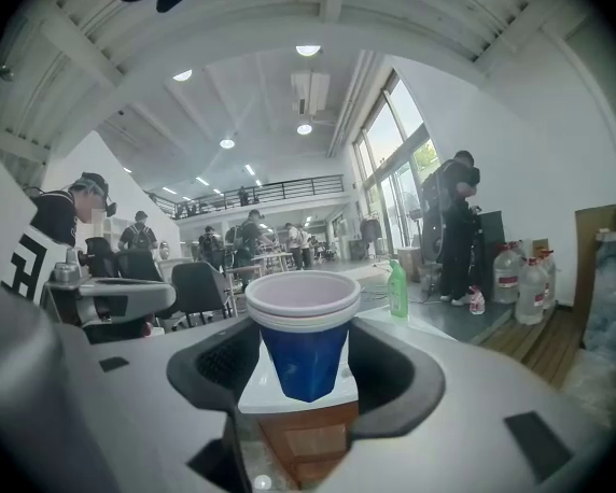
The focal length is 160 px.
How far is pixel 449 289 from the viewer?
4.533 feet

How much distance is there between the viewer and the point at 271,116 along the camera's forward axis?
14.934ft

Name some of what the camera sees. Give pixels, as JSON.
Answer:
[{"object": "blue cup", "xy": [305, 347]}]

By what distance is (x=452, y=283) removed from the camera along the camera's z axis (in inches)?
52.50

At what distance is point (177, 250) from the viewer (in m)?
4.183

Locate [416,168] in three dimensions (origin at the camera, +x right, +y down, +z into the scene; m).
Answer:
(2.261, -1.599, 2.797)

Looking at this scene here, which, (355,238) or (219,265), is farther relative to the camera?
(355,238)

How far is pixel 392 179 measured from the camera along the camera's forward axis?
368.0 cm

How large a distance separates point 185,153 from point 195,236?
11.449 feet

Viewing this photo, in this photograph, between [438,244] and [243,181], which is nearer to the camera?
[438,244]

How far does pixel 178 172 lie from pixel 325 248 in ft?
25.381

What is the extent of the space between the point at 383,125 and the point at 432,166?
6.442 ft

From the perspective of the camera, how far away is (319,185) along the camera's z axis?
20.662ft

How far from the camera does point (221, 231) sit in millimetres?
6029

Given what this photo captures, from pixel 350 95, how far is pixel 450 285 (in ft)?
15.916

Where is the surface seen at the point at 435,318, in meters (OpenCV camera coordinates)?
(1.161, 0.667, 1.205)

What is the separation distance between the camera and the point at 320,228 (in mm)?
7259

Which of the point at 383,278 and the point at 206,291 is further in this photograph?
the point at 383,278
